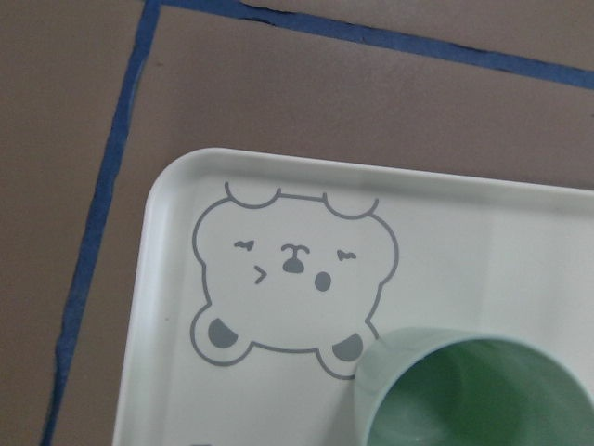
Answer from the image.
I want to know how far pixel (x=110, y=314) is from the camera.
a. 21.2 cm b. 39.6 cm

a.

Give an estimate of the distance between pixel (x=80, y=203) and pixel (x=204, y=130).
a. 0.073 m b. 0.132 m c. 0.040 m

a.

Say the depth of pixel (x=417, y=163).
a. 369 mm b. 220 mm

b.

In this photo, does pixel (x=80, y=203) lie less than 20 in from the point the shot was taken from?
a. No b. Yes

b.

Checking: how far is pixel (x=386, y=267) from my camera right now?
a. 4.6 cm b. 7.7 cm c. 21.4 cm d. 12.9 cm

c.

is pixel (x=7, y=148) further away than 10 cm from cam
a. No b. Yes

b.

